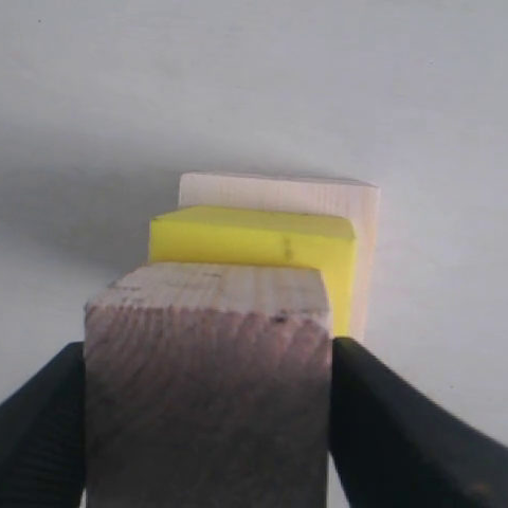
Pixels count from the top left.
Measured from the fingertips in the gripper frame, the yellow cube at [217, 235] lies 0.3 cm right, 2.0 cm up and 4.3 cm forward.
